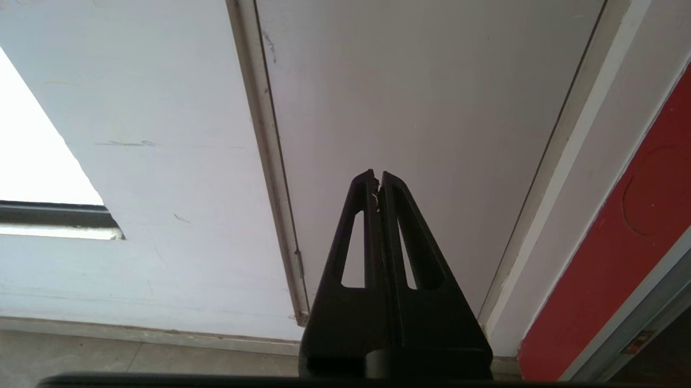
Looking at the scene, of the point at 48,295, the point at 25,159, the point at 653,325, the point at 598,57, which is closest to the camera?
the point at 598,57

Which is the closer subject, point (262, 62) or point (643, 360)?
point (262, 62)

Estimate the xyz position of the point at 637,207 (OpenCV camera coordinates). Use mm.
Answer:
(474, 15, 572)

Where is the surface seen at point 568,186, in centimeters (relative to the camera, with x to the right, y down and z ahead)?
(40.9, -2.2, 64.7)

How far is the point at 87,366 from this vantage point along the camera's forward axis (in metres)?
1.17

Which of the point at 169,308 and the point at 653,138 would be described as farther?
the point at 169,308

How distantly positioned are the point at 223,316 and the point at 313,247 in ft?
1.43

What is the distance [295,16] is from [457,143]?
35.4cm

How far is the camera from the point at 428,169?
0.70m

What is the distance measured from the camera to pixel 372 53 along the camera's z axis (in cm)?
56.4

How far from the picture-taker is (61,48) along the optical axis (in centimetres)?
58.7

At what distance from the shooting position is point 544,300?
2.838ft

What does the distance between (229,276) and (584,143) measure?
855 mm

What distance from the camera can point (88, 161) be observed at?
0.74m

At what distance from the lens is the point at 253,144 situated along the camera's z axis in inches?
26.18

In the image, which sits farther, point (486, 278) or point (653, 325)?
point (486, 278)

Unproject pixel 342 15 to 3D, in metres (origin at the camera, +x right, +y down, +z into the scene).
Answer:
(-0.007, -0.278, 0.534)

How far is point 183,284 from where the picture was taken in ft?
3.27

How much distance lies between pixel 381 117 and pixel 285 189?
10.59 inches

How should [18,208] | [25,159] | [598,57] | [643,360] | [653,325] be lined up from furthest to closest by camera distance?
[18,208]
[25,159]
[643,360]
[653,325]
[598,57]

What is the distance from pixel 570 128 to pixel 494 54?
19.8 cm

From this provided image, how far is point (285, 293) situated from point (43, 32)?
0.74 m

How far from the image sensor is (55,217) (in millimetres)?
938
